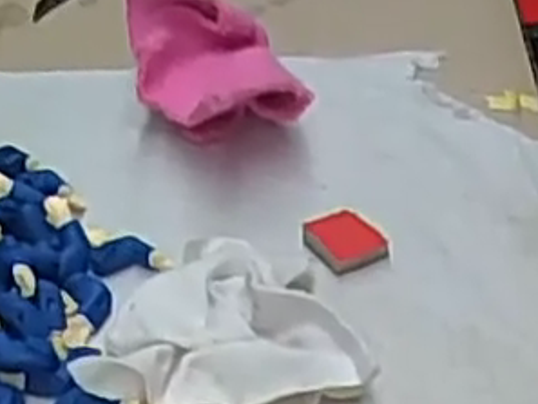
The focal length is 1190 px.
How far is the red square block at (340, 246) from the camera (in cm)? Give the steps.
Edges: (311, 253), (379, 230)
True span ~ 2.2 cm
Span in the image = sqrt((379 - 311)**2 + (253 - 230)**2) = 72 px
Depth = focal length * true span / span in the image = 1190 * 2.2 / 72 = 36.4 cm
